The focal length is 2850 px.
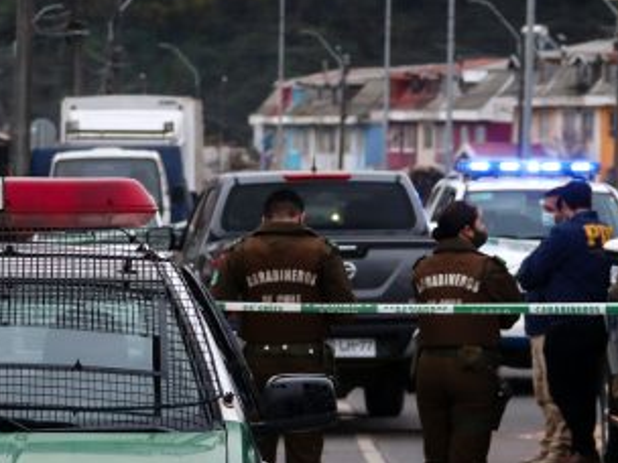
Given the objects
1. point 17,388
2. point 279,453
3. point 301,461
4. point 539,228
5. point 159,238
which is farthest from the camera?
point 539,228

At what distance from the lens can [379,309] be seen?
13.6m

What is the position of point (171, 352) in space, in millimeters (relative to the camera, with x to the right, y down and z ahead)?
(-418, 369, 8696)

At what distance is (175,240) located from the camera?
75.4 ft

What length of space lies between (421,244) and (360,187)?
930 millimetres

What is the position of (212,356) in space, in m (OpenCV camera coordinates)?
(-0.29, 0.38, 8.68)

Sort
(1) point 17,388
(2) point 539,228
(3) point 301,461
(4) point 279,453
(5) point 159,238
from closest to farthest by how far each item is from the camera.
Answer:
(1) point 17,388
(3) point 301,461
(4) point 279,453
(5) point 159,238
(2) point 539,228

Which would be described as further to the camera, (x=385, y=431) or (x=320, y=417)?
(x=385, y=431)

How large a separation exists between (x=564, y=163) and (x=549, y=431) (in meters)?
12.2

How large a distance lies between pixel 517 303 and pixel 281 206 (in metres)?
1.26

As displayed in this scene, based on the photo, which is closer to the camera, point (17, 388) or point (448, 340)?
point (17, 388)

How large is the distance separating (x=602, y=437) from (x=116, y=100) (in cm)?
3546

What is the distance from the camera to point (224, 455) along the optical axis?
8004 millimetres

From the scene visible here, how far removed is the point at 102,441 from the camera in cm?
808

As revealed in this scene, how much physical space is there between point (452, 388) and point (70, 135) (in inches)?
1477

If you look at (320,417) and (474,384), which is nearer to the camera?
(320,417)

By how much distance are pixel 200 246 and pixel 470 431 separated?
9270 mm

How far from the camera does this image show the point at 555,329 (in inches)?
744

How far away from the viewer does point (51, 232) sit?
424 inches

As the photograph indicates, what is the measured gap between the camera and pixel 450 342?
13850 millimetres

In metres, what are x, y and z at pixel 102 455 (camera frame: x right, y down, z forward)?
(-0.57, 0.62, 7.88)

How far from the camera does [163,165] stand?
45646 mm

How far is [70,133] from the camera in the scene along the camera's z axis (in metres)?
51.0
